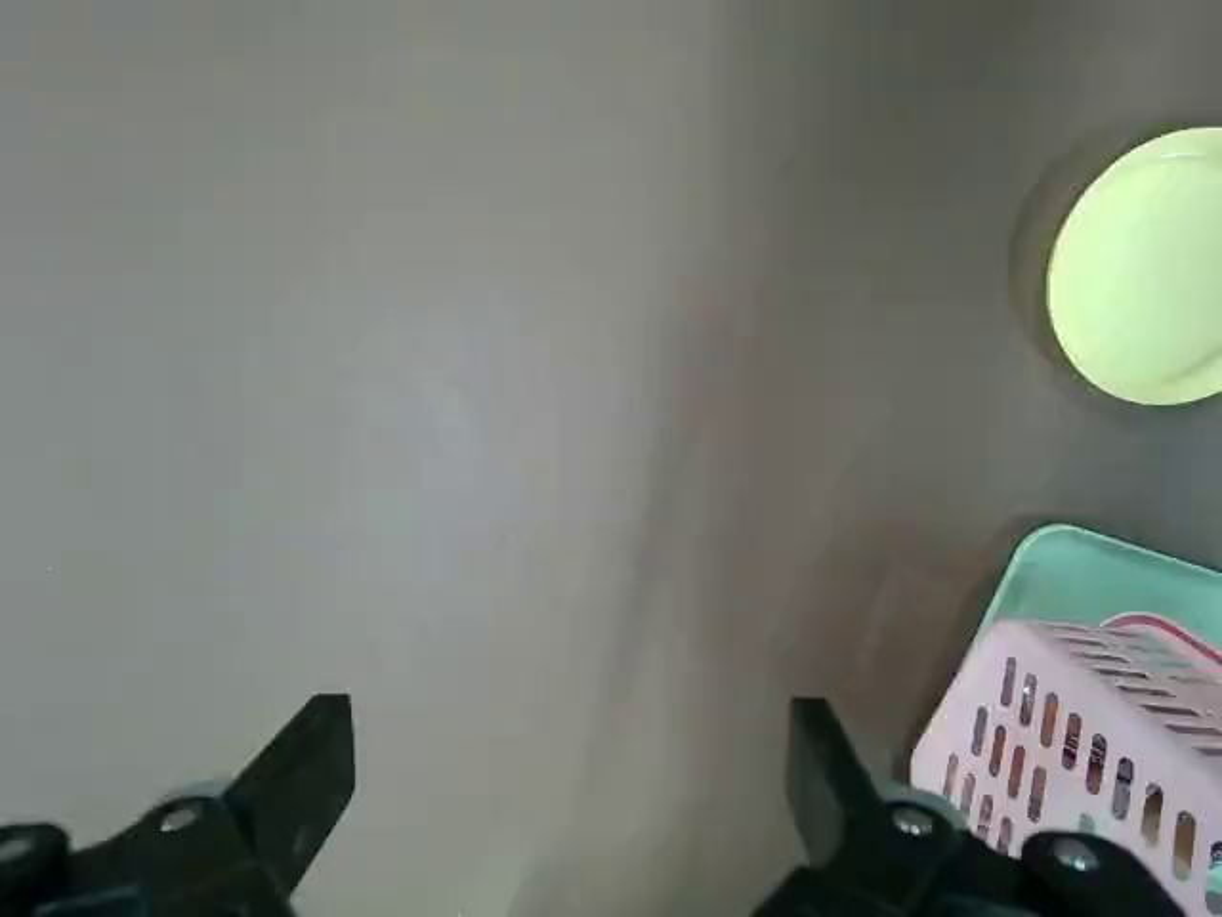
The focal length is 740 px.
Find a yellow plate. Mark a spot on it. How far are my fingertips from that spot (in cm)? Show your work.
Where the fingertips would meet: at (575, 709), depth ≈ 15.6 cm
Yellow plate: at (1135, 266), depth ≈ 52.5 cm
Ahead = object depth - fingertip depth = 52.5 - 15.6 = 36.9 cm
Right of the fingertips ≈ 38.1 cm
Down from the fingertips ≈ -19.5 cm
Distance = sqrt(ahead^2 + right^2 + down^2) = sqrt(36.9^2 + 38.1^2 + (-19.5)^2) = 56.5 cm
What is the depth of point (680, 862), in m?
0.643
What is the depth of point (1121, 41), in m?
0.493
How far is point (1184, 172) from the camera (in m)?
0.509
